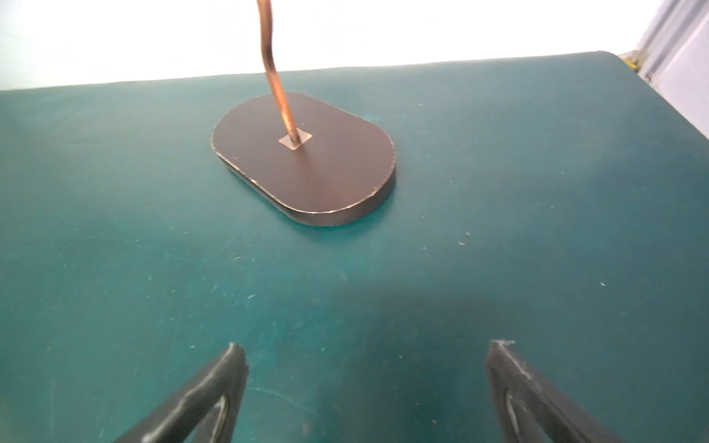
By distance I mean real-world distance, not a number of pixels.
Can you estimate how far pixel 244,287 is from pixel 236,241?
roughly 46 mm

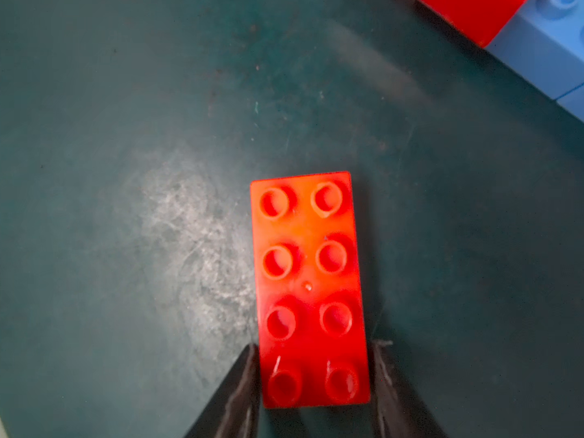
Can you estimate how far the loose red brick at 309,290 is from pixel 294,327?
roughly 11 mm

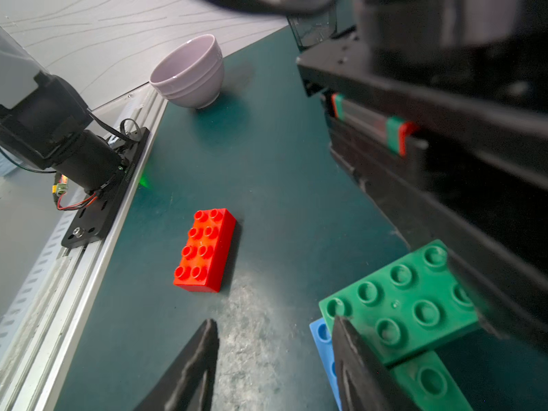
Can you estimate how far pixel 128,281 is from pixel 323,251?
roughly 194 mm

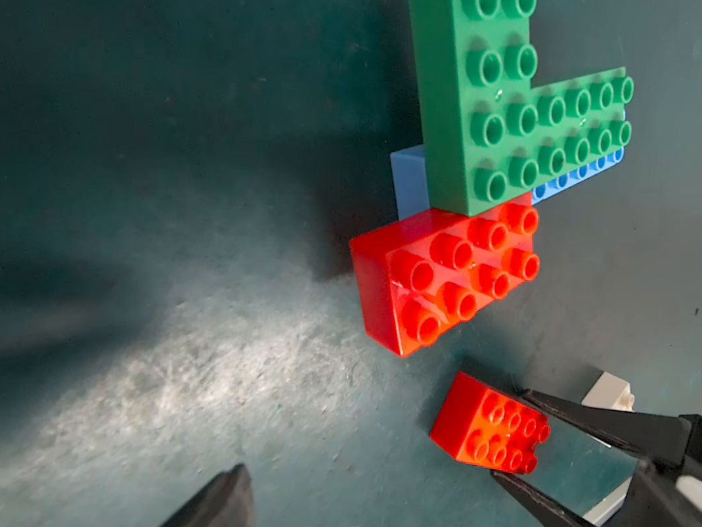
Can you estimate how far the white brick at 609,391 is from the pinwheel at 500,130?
roughly 228 mm

